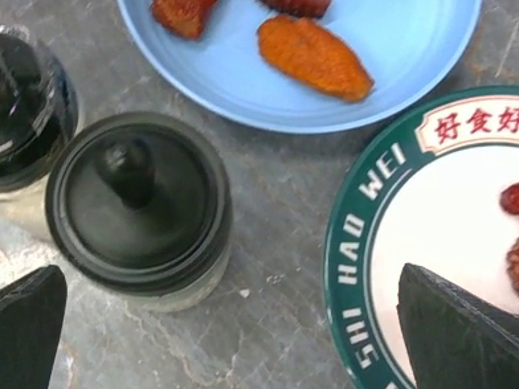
Is the round lid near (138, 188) closer to the right or left edge of the photo?
left
For the round lid to come late in a sideways sweep across the picture, which side should the sweep start on, left or right?
right
